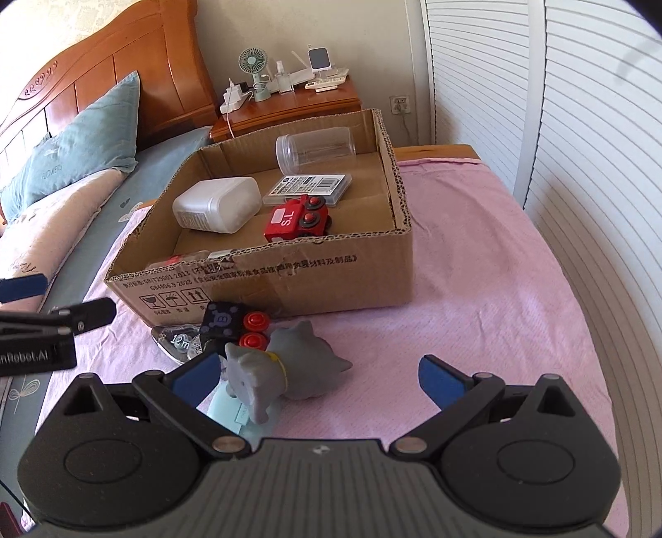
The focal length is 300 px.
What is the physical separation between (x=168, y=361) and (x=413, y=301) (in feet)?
0.715

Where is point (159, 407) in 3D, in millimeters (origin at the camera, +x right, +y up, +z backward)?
(-41, -32, -67)

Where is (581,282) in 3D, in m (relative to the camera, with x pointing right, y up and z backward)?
(0.433, 0.001, -0.375)

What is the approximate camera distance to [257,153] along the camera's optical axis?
0.386 m

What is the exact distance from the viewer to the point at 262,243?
29.1cm

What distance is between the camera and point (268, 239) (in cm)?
26.5

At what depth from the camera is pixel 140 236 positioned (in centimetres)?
26.9

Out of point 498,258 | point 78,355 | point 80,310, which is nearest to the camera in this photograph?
point 80,310

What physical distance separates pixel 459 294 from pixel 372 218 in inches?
4.14

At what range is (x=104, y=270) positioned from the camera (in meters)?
0.370

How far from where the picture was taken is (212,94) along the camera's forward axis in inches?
36.59

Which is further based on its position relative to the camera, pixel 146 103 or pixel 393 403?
pixel 146 103

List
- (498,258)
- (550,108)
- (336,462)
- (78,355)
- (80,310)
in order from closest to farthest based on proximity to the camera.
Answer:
(336,462), (80,310), (498,258), (78,355), (550,108)

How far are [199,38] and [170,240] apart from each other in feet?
3.654

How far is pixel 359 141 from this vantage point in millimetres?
367

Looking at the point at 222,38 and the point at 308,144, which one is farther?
the point at 222,38

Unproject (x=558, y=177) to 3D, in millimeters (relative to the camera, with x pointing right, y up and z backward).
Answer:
(411, 183, -391)

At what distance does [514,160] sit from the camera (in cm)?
58.4

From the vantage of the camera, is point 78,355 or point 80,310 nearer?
point 80,310

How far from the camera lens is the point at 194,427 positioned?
6.1 cm

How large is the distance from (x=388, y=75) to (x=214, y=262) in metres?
1.240

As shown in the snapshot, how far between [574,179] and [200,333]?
549 mm

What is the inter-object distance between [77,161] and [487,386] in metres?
1.234
